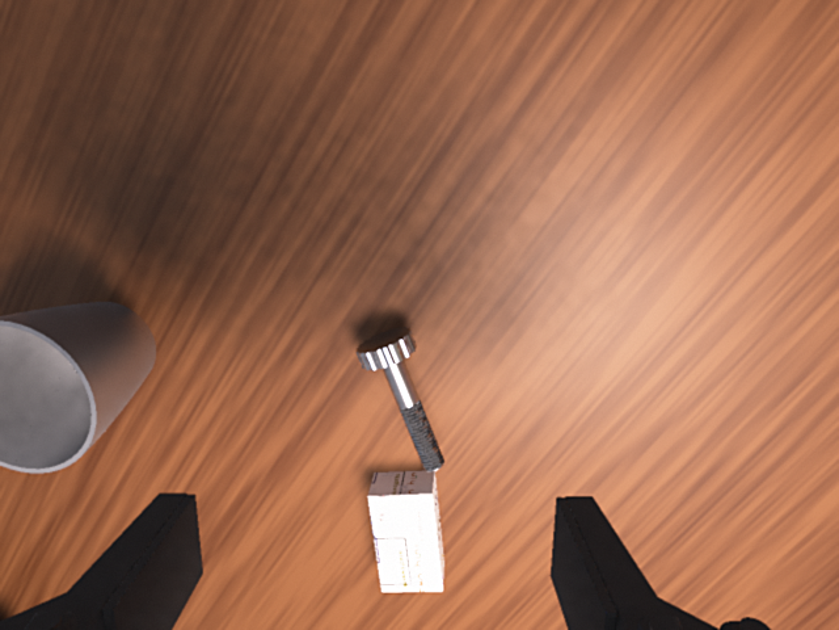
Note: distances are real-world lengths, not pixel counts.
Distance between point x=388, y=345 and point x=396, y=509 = 8 cm
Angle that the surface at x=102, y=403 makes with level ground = 85 deg
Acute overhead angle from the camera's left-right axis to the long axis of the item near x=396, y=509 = 84 deg
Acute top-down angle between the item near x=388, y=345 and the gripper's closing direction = 69 deg
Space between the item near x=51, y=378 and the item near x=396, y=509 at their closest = 11 cm
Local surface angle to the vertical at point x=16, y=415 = 9 deg
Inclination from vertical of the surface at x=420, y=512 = 90 deg
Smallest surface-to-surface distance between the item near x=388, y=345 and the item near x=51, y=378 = 9 cm
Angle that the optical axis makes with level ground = 72 deg
